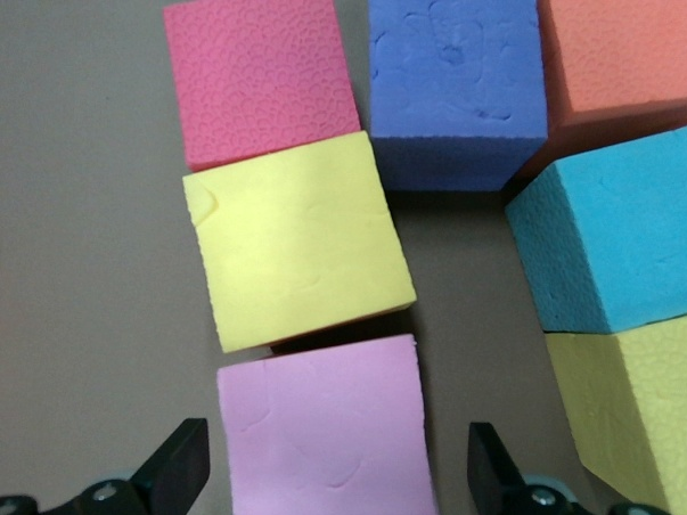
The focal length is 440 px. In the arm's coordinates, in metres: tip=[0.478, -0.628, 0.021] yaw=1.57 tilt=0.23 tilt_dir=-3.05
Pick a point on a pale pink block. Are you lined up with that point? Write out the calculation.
Pale pink block: at (327, 455)
Going straight down, the gripper lands at: (340, 445)
Error right in the picture: about -0.001 m
Error up in the picture: about 0.004 m
Picture right, in the arm's axes = (cos(yaw), sin(yaw)) = (cos(1.57), sin(1.57)) = (0.001, 1.000)
Picture up, in the arm's axes = (-sin(yaw), cos(yaw)) = (-1.000, 0.001)
Move = error right * picture right + error up * picture up = -0.001 * (0.001, 1.000) + 0.004 * (-1.000, 0.001) = (-0.004, -0.001) m
Goal = tip + move = (0.478, -0.628) + (-0.004, -0.001) = (0.474, -0.629) m
Distance to move = sqrt((-0.004)^2 + (-0.001)^2) = 0.004 m
Lined up (within 0.02 m)? 0.004 < 0.02, so yes
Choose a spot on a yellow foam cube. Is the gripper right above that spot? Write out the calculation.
Yellow foam cube: at (297, 238)
Going straight down, the gripper lands at: (340, 445)
Error right in the picture: about -0.009 m
Error up in the picture: about 0.071 m
Picture right, in the arm's axes = (cos(yaw), sin(yaw)) = (cos(1.57), sin(1.57)) = (0.001, 1.000)
Picture up, in the arm's axes = (-sin(yaw), cos(yaw)) = (-1.000, 0.001)
Move = error right * picture right + error up * picture up = -0.009 * (0.001, 1.000) + 0.071 * (-1.000, 0.001) = (-0.071, -0.009) m
Goal = tip + move = (0.478, -0.628) + (-0.071, -0.009) = (0.407, -0.637) m
Distance to move = sqrt((-0.071)^2 + (-0.009)^2) = 0.072 m
Lined up (within 0.02 m)? 0.072 >= 0.02, so no
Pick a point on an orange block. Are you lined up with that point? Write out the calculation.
Orange block: at (636, 68)
Going straight down, the gripper lands at: (340, 445)
Error right in the picture: about 0.103 m
Error up in the picture: about 0.124 m
Picture right, in the arm's axes = (cos(yaw), sin(yaw)) = (cos(1.57), sin(1.57)) = (0.001, 1.000)
Picture up, in the arm's axes = (-sin(yaw), cos(yaw)) = (-1.000, 0.001)
Move = error right * picture right + error up * picture up = 0.103 * (0.001, 1.000) + 0.124 * (-1.000, 0.001) = (-0.124, 0.103) m
Goal = tip + move = (0.478, -0.628) + (-0.124, 0.103) = (0.354, -0.525) m
Distance to move = sqrt((-0.124)^2 + 0.103^2) = 0.161 m
Lined up (within 0.02 m)? 0.161 >= 0.02, so no
